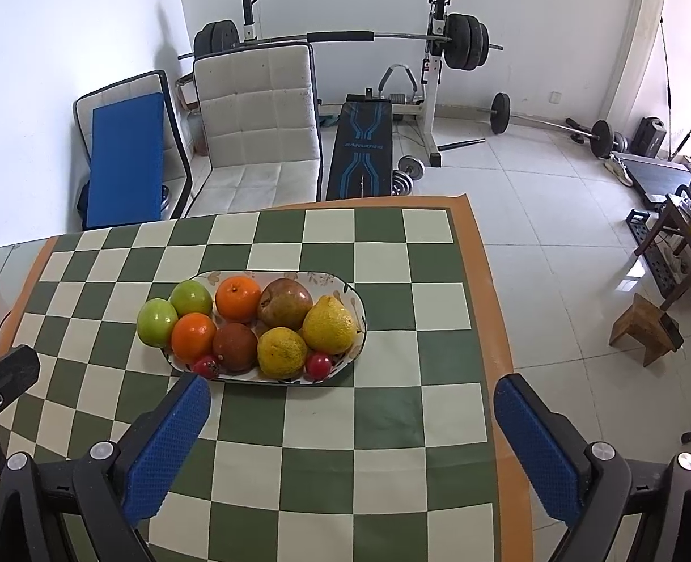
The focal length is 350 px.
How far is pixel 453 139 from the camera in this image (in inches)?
79.61

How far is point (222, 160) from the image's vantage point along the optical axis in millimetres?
1147

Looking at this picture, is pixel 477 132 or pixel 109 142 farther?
pixel 477 132

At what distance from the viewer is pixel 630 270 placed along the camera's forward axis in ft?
4.53

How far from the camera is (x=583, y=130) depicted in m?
2.00

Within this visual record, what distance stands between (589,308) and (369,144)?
1.30 m

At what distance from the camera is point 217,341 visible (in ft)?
1.23

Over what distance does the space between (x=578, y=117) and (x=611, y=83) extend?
1.406ft

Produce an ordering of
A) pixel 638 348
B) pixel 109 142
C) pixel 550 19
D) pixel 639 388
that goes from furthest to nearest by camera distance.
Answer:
pixel 550 19 > pixel 638 348 > pixel 639 388 > pixel 109 142

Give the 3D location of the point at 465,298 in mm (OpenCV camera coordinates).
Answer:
(167, 25, 468)

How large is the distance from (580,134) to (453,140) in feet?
3.59

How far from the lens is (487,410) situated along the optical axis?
0.38 m

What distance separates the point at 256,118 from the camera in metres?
1.05

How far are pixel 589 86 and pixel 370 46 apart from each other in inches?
65.25

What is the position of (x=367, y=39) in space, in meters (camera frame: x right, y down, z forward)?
(0.105, -1.218, 1.458)

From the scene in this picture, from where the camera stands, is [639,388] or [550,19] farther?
[550,19]

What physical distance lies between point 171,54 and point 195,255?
178.8 cm

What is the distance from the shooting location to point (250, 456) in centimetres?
35.2

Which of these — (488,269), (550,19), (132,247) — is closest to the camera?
(488,269)

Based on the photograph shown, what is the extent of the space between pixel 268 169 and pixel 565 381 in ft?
4.38

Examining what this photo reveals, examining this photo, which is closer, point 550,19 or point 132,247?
point 132,247

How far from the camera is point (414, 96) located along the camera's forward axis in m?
1.96

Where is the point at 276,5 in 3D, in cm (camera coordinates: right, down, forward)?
(-41.0, -160.1, 153.9)
